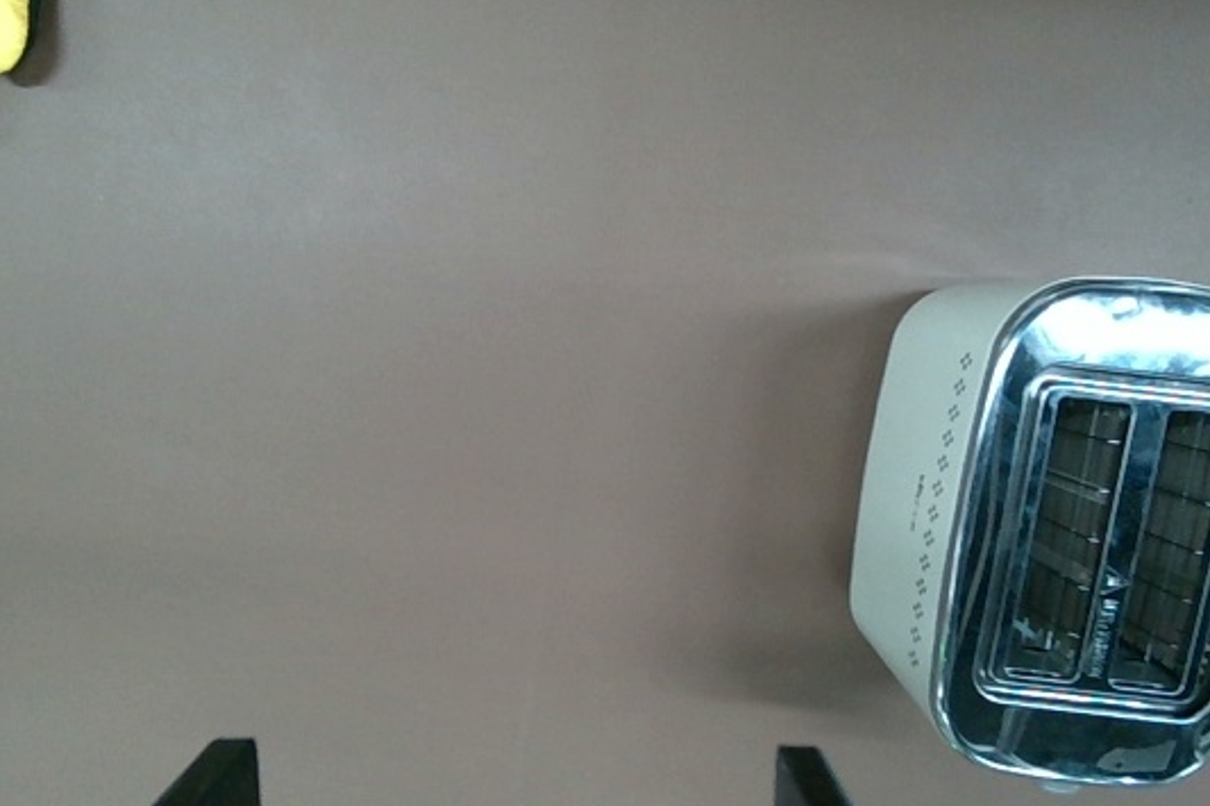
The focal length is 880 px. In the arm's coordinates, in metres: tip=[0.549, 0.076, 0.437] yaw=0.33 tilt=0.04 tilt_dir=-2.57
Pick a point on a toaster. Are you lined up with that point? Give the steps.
Toaster: at (1084, 462)
Going straight down, the gripper lands at: (587, 449)
Gap right in the picture ~ 0.255 m
Gap up in the picture ~ 0.012 m
Picture right, in the arm's axes = (cos(yaw), sin(yaw)) = (cos(0.33), sin(0.33)) = (0.946, 0.324)
Picture up, in the arm's axes = (-sin(yaw), cos(yaw)) = (-0.324, 0.946)
Move = gap right * picture right + gap up * picture up = 0.255 * (0.946, 0.324) + 0.012 * (-0.324, 0.946) = (0.237, 0.094) m
Target = tip + move = (0.549, 0.076) + (0.237, 0.094) = (0.786, 0.170) m
Distance to move = sqrt(0.237**2 + 0.094**2) = 0.255 m
Lined up (within 0.02 m)? 0.255 >= 0.02, so no
